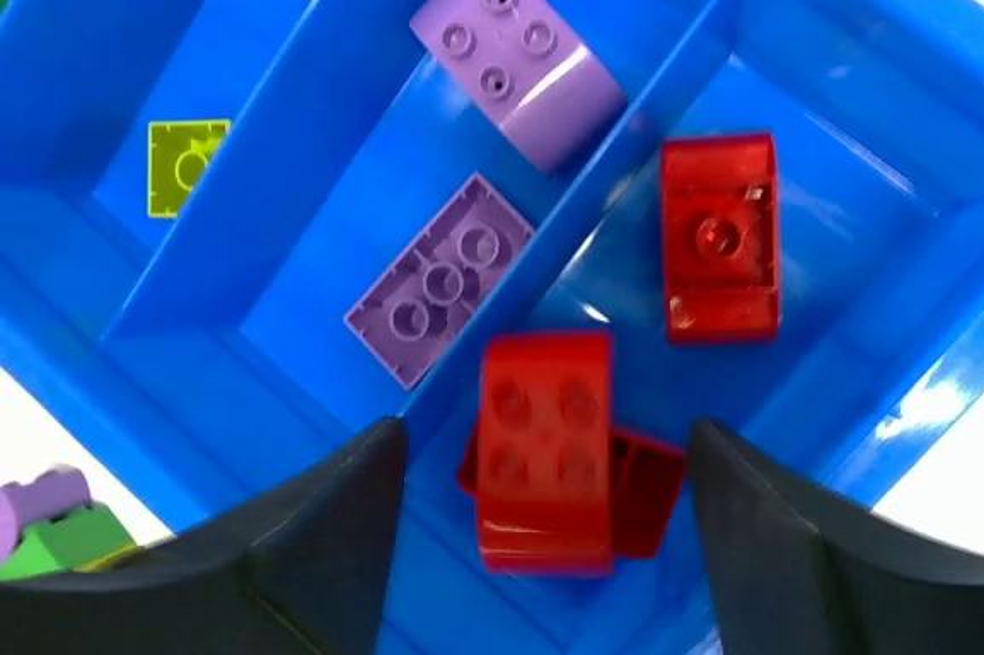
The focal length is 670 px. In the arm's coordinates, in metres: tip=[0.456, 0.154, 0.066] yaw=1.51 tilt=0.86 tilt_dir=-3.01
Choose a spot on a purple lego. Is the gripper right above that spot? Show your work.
Purple lego: pixel (524, 67)
Going straight down, the gripper lands at: (562, 421)
Error right in the image ~ -0.012 m
Error up in the image ~ 0.092 m
Image right, in the arm's axes = (cos(yaw), sin(yaw)) = (cos(1.51), sin(1.51)) = (0.061, 0.998)
Image up, in the arm's axes = (-sin(yaw), cos(yaw)) = (-0.998, 0.061)
Move = error right * image right + error up * image up = -0.012 * (0.061, 0.998) + 0.092 * (-0.998, 0.061) = (-0.093, -0.006) m
Goal = tip + move = (0.456, 0.154) + (-0.093, -0.006) = (0.363, 0.148) m
Length of the move = sqrt((-0.093)**2 + (-0.006)**2) = 0.093 m
Lined up (within 0.02 m)? 0.093 >= 0.02, so no
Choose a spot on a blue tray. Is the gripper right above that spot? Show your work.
Blue tray: pixel (188, 343)
Going straight down, the gripper lands at: (562, 421)
Error right in the image ~ -0.127 m
Error up in the image ~ 0.018 m
Image right, in the arm's axes = (cos(yaw), sin(yaw)) = (cos(1.51), sin(1.51)) = (0.061, 0.998)
Image up, in the arm's axes = (-sin(yaw), cos(yaw)) = (-0.998, 0.061)
Move = error right * image right + error up * image up = -0.127 * (0.061, 0.998) + 0.018 * (-0.998, 0.061) = (-0.026, -0.126) m
Goal = tip + move = (0.456, 0.154) + (-0.026, -0.126) = (0.430, 0.028) m
Length of the move = sqrt((-0.026)**2 + (-0.126)**2) = 0.129 m
Lined up (within 0.02 m)? 0.129 >= 0.02, so no
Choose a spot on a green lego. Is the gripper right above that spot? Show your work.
Green lego: pixel (89, 533)
Going straight down, the gripper lands at: (562, 421)
Error right in the image ~ -0.195 m
Error up in the image ~ -0.055 m
Image right, in the arm's axes = (cos(yaw), sin(yaw)) = (cos(1.51), sin(1.51)) = (0.061, 0.998)
Image up, in the arm's axes = (-sin(yaw), cos(yaw)) = (-0.998, 0.061)
Move = error right * image right + error up * image up = -0.195 * (0.061, 0.998) + (-0.055) * (-0.998, 0.061) = (0.043, -0.198) m
Goal = tip + move = (0.456, 0.154) + (0.043, -0.198) = (0.499, -0.044) m
Length of the move = sqrt(0.043**2 + (-0.198)**2) = 0.203 m
Lined up (within 0.02 m)? 0.203 >= 0.02, so no
